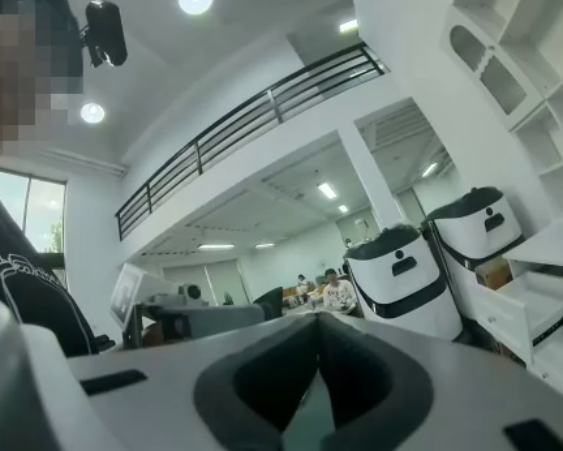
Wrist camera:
i need the depth for the surface at <484, 180>
Use cm. A rough figure will do. Say it as you would aloud. Answer: one hundred nine centimetres
What's the distance to the machines near <404, 267> from the camera position? Use cm. A rough figure will do. Say it as you would aloud. Answer: one hundred two centimetres
Pick the farther one: the surface at <219, 154> or the surface at <141, 142>. Answer: the surface at <141, 142>
Which is closest to the camera between the surface at <280, 217> and the surface at <291, 144>? Answer: the surface at <291, 144>
Judge whether the surface at <228, 132> lies more than 580 centimetres away from the camera. Answer yes or no. Answer: no
What's the range from the camera to the surface at <428, 155>? Use cm. A rough figure will do. Say it as you would aloud. Answer: three hundred eighty-nine centimetres
The surface at <219, 154> and the machines near <404, 267>: distance? Use cm. A rough figure will do. Say it as you would aloud. Answer: two hundred ninety-nine centimetres
